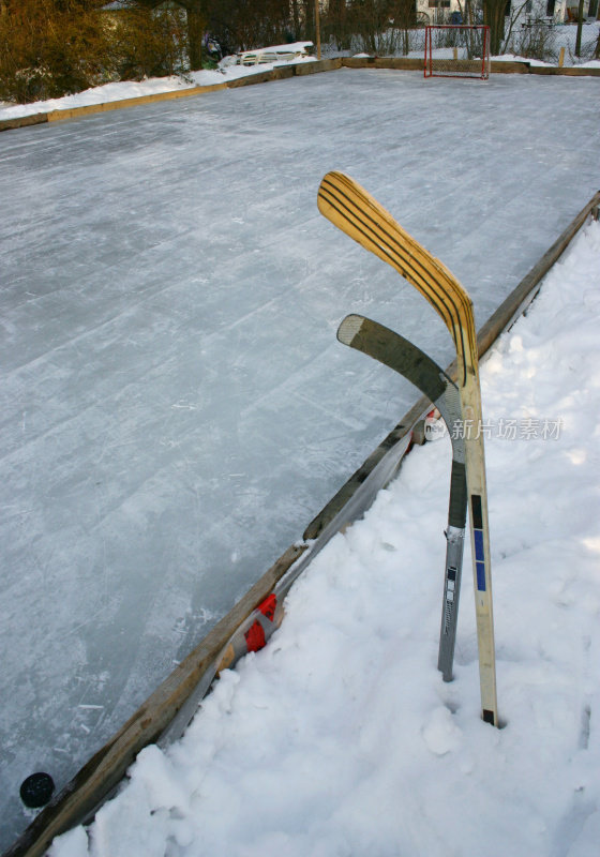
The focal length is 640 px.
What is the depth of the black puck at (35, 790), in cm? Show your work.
Edges: (36, 772), (36, 809)
Actual size ≈ 9.8 cm
Size in the image = 809 - 772 = 37 px
Depth = focal length × actual size / size in the image = 640 × 9.8 / 37 = 169.5 cm
